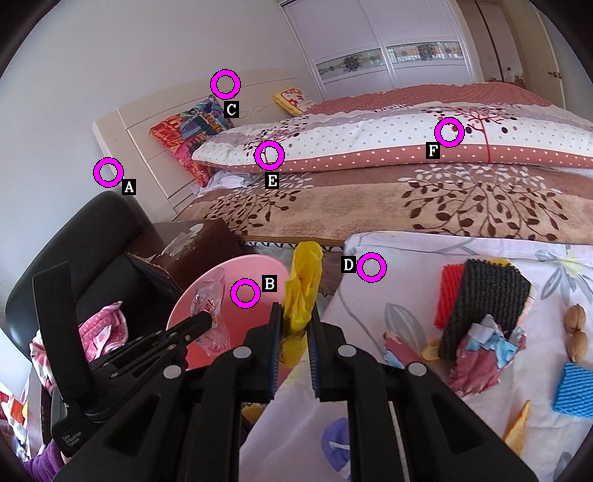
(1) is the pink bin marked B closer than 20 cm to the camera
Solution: Nope
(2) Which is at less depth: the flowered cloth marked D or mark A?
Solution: The flowered cloth marked D
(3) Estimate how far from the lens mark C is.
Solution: 107.2 cm
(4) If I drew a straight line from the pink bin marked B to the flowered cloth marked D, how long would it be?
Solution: 24.1 cm
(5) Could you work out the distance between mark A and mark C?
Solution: 85.0 cm
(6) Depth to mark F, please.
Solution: 36.8 cm
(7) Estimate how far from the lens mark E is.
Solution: 64.1 cm
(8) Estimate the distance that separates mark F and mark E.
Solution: 50.0 cm
